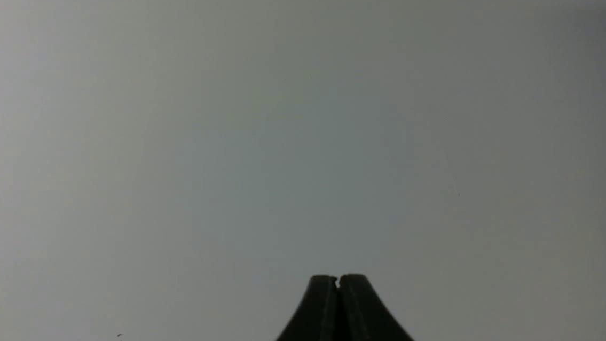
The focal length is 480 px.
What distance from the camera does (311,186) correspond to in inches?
15.69

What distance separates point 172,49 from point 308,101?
0.403 ft

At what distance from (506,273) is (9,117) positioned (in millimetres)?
436

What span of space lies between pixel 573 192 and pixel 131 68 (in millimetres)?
376

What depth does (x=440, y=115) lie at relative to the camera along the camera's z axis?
1.279 feet

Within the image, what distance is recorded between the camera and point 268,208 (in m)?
0.402

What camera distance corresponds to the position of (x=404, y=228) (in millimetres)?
389

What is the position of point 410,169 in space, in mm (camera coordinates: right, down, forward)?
(87, -1, 391)

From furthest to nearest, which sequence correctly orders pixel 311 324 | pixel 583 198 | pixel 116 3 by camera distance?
pixel 116 3 > pixel 583 198 > pixel 311 324

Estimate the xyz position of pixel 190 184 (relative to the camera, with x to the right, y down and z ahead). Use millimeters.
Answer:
(-94, 12, 411)

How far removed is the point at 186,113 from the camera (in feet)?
1.356

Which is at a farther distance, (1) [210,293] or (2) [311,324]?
(1) [210,293]

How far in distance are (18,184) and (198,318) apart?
19.4 cm

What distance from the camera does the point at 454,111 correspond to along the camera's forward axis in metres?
0.389

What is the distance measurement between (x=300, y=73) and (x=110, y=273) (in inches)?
9.15

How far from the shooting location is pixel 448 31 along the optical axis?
39.2cm

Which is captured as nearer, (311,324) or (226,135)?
(311,324)

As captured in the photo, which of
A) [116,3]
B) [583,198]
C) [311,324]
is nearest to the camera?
[311,324]

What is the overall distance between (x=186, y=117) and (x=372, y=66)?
160mm

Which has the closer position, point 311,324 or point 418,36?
point 311,324

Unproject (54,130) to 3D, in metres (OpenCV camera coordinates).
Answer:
(-0.212, -0.034, 0.426)

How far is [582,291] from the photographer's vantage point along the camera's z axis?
37.3cm

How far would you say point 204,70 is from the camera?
0.413m
